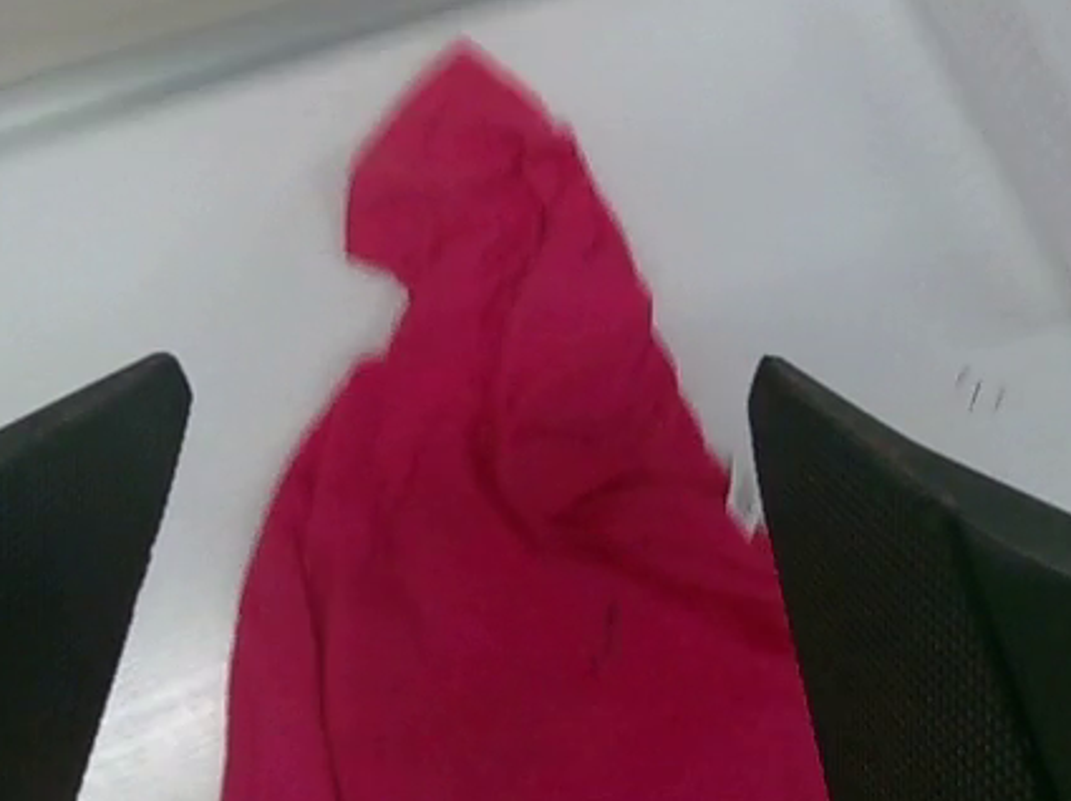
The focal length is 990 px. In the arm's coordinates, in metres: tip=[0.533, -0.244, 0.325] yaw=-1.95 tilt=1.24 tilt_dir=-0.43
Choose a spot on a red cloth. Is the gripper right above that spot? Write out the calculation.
Red cloth: at (515, 648)
Spot straight below the gripper: (381, 536)
Gap right in the picture ≈ 0.061 m
Gap up in the picture ≈ -0.047 m
Picture right, in the arm's axes = (cos(yaw), sin(yaw)) = (cos(-1.95), sin(-1.95)) = (-0.370, -0.929)
Picture up, in the arm's axes = (-sin(yaw), cos(yaw)) = (0.929, -0.370)
Move = gap right × picture right + gap up × picture up = 0.061 × (-0.370, -0.929) + (-0.047) × (0.929, -0.370) = (-0.066, -0.039) m
New position = tip + move = (0.533, -0.244) + (-0.066, -0.039) = (0.467, -0.283) m
Length of the move = √((-0.066)² + (-0.039)²) = 0.077 m
Lined up (within 0.02 m)? 0.077 ≥ 0.02, so no
